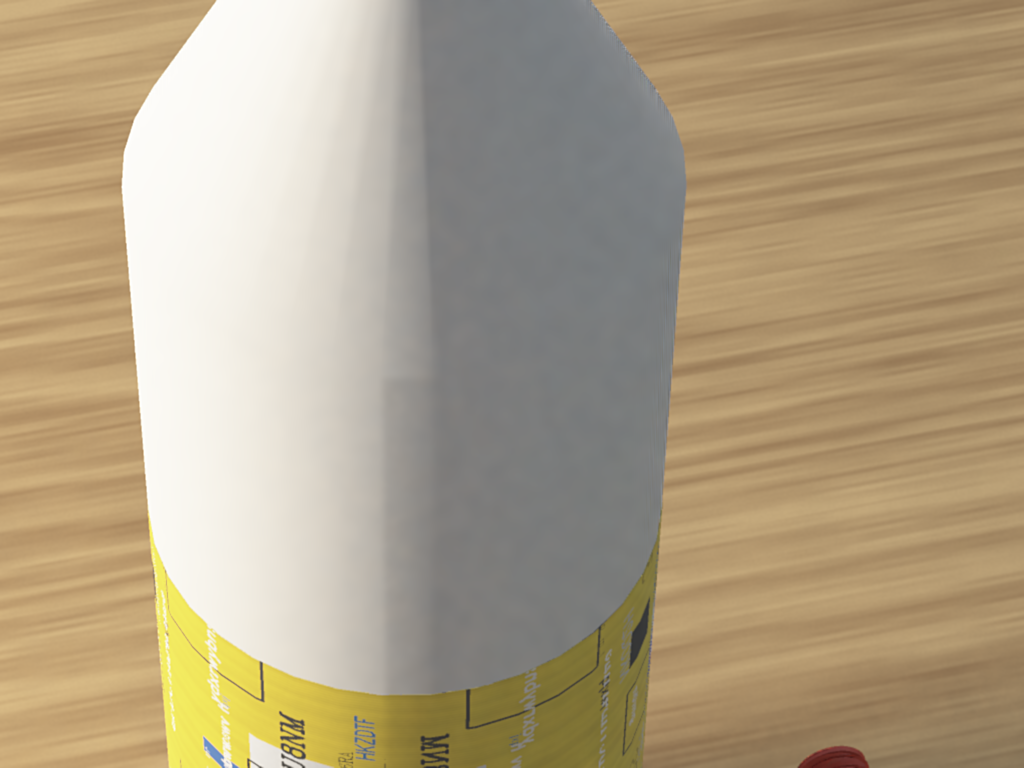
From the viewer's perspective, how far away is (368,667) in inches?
23.76

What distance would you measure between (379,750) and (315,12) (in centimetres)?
14.2

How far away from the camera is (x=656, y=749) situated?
2.605 feet

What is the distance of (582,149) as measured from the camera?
55.2 centimetres

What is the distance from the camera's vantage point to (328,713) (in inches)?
24.20

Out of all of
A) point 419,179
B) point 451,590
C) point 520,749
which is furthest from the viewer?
point 520,749

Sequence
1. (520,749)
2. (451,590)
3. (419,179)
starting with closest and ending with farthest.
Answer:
(419,179) → (451,590) → (520,749)

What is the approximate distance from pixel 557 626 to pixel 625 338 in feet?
0.202

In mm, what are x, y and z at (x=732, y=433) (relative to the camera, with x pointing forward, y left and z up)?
(854, -51, -11)

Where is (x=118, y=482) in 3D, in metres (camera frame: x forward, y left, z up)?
(0.841, 0.089, -0.022)

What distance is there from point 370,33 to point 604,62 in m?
0.043

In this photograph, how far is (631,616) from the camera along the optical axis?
0.630m

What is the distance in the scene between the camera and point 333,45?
536 mm

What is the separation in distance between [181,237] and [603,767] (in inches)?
5.72

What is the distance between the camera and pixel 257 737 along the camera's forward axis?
2.064 ft

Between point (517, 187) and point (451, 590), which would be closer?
point (517, 187)

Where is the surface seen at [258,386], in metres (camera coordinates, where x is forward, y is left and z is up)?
(0.561, 0.038, 0.000)

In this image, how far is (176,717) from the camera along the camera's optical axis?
65.6 centimetres

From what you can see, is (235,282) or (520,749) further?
(520,749)

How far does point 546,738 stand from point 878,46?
14.03 inches

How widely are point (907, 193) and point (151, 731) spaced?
24.0cm

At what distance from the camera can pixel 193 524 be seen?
1.971 feet
